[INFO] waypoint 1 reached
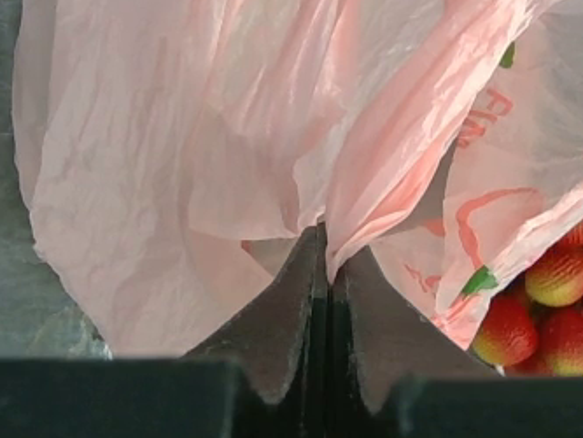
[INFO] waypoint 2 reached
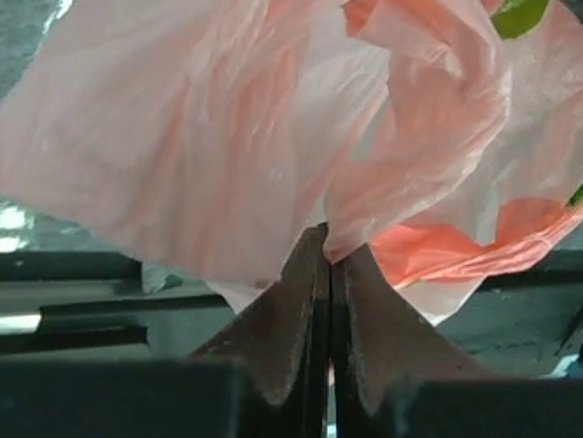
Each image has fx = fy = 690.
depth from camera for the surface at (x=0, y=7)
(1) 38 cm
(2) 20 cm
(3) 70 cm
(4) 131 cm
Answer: (2)
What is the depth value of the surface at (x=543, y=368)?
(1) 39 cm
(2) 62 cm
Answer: (2)
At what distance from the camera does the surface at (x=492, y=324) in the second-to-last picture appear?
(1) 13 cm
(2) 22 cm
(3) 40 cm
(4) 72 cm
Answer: (3)
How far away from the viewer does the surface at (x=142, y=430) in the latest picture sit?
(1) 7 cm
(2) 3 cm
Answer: (2)
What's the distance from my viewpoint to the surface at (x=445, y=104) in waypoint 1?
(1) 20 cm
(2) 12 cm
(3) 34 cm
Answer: (2)
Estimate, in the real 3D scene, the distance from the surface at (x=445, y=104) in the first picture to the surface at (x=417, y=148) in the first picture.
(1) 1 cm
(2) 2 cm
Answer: (1)
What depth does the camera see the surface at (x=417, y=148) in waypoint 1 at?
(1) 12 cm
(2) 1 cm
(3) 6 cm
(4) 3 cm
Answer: (1)
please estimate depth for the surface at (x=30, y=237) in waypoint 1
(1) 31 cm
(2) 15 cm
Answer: (1)
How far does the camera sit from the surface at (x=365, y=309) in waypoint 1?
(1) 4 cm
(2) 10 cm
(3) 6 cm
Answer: (2)
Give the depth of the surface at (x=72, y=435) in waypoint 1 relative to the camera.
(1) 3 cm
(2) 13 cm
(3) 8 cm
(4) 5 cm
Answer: (1)
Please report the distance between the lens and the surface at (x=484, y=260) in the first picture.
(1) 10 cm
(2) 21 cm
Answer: (2)
